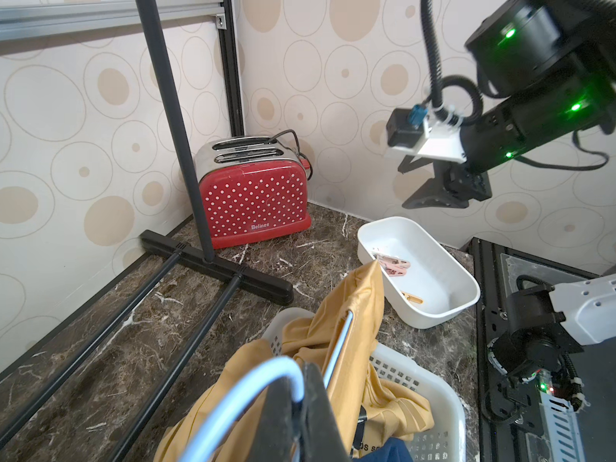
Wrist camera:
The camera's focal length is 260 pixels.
Please tell me the depth of the spot at pixel [10, 66] as seen from the camera. Answer in mm. Tell me briefly.
Answer:
Roughly 338 millimetres.
Need the farther of the spot at pixel [500, 237] and the spot at pixel [385, 86] from the camera. Tell me briefly.
Answer:
Looks like the spot at pixel [500, 237].
Quick one: depth of the spot at pixel [255, 94] (mm)? Tell me briefly.
Answer:
The spot at pixel [255, 94] sits about 740 millimetres away.
If you measured from the camera, would the spot at pixel [243, 121] or the spot at pixel [316, 427] be closer? Tell me briefly.
Answer:
Going with the spot at pixel [316, 427].
What's the z-distance of the spot at pixel [302, 321] from the camera (mm)? Tell me briefly.
Answer:
376 millimetres or so.
Give the 3D distance separating the spot at pixel [385, 86] and the spot at pixel [243, 121]. Answer in mm. Tell me briefly.
Answer:
Approximately 429 millimetres.
